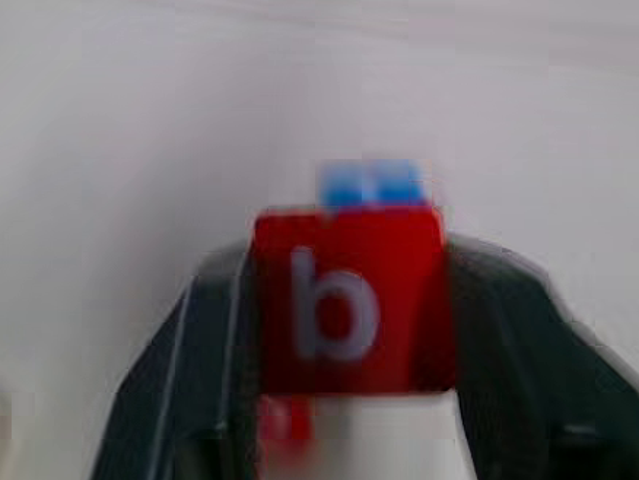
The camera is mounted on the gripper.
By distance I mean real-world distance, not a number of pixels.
1. For the log: distance between the spot at pixel (x=444, y=352) and the spot at pixel (x=323, y=19)? Reply in plain English.
The spot at pixel (x=444, y=352) and the spot at pixel (x=323, y=19) are 17.8 centimeters apart.
2. Is the spot at pixel (x=272, y=310) located more distant from the camera compared to the spot at pixel (x=323, y=19)?
Nope
3. In this photo, does the spot at pixel (x=444, y=352) lie less than 18 centimeters from the point the shot was taken from?
Yep
4. Can you tell me which is farther away, the spot at pixel (x=331, y=387) or the spot at pixel (x=0, y=432)? Reply in plain English.
For the spot at pixel (x=331, y=387) versus the spot at pixel (x=0, y=432), the deeper object is the spot at pixel (x=0, y=432).
5. What's the depth of the spot at pixel (x=585, y=340) in this frame? Reply in plain English.
The spot at pixel (x=585, y=340) appears at a camera distance of 7.1 centimeters.
6. Quick one: depth of the spot at pixel (x=334, y=240)? Reply in plain English.
Seen from the camera, the spot at pixel (x=334, y=240) lies at a depth of 9.7 centimeters.
7. Straight-line distance, the spot at pixel (x=0, y=432) to the spot at pixel (x=331, y=387)? Reply in plain English.
Between the spot at pixel (x=0, y=432) and the spot at pixel (x=331, y=387), the distance is 11.2 centimeters.
